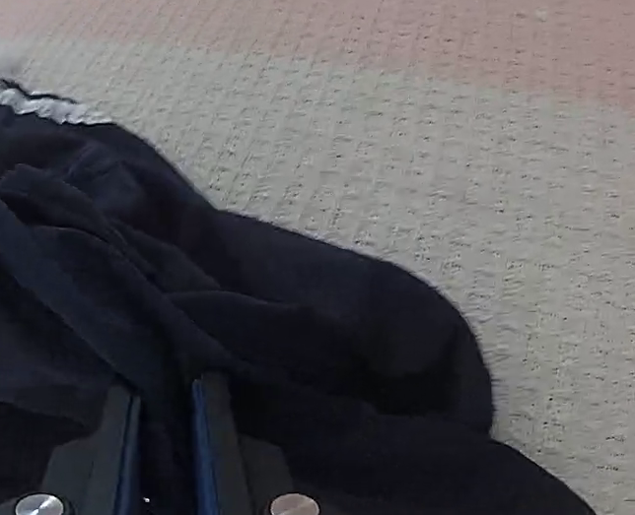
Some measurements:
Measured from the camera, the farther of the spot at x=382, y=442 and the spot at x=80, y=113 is the spot at x=80, y=113.
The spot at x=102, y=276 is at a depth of 13.1 centimetres.
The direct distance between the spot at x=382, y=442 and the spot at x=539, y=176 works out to 10.0 centimetres.
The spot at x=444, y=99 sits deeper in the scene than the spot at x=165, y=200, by 3.3 centimetres.
